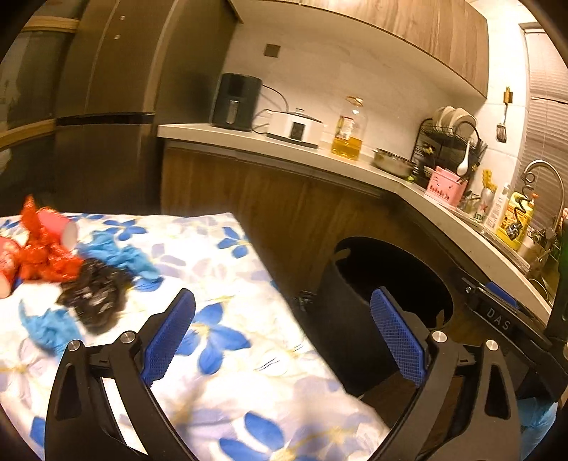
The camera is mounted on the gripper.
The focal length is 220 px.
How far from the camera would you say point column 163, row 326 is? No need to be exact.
Approximately 0.07 m.
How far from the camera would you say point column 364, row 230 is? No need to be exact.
Approximately 0.88 m.
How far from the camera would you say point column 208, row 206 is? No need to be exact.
Approximately 0.86 m.
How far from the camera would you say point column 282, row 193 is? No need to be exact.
Approximately 0.82 m.
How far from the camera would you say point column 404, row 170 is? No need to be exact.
Approximately 1.04 m.
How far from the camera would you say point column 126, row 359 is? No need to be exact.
Approximately 0.05 m.
